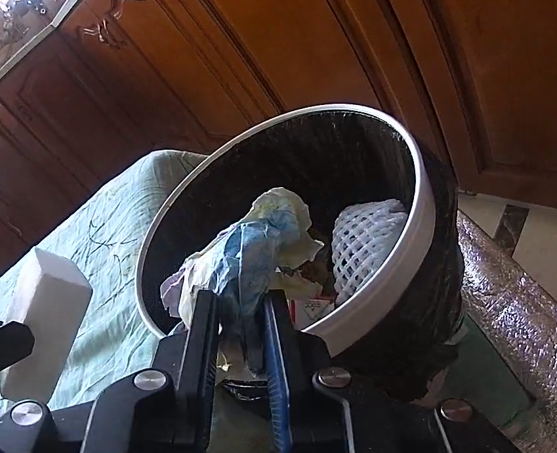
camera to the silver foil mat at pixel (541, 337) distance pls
36 centimetres
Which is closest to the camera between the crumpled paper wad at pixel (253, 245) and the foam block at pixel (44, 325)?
The crumpled paper wad
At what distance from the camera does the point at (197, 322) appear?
10 centimetres
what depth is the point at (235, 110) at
104 centimetres
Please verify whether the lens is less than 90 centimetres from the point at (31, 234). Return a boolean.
False
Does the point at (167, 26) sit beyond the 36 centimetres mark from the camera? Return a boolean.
True
